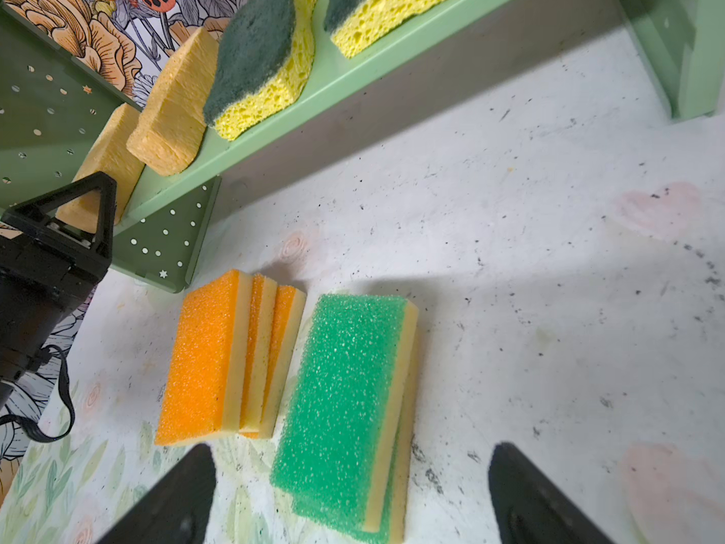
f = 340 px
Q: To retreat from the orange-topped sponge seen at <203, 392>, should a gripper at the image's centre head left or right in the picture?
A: right
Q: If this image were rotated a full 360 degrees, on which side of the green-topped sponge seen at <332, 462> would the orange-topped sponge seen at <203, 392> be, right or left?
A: left
